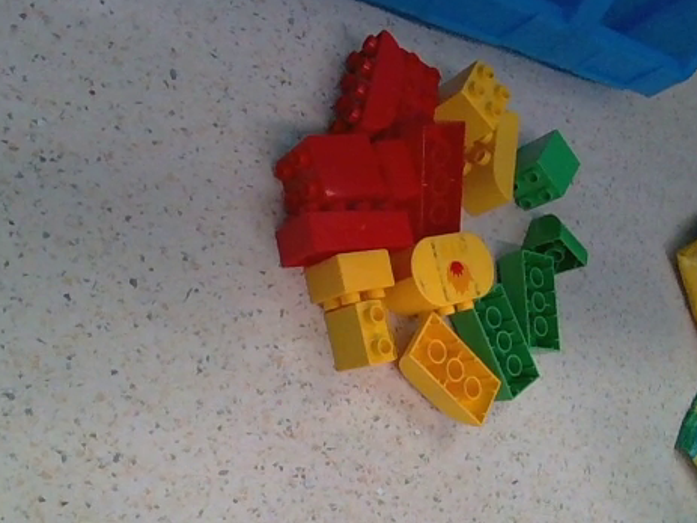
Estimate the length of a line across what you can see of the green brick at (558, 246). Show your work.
Actual span ≈ 4.6 cm
Edges: (530, 224), (583, 266)
Span in the image = √((583 − 530)² + (266 − 224)²) = 68 px
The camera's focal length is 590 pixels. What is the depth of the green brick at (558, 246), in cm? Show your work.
Distance from the camera = focal length × actual span / span in the image = 590 × 4.6 / 68 = 39.9 cm
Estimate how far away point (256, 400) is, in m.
0.278
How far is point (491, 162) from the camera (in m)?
0.354
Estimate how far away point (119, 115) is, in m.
0.261
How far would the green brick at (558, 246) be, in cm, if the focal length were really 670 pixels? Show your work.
Distance from the camera = focal length × actual span / span in the image = 670 × 4.6 / 68 = 45.3 cm
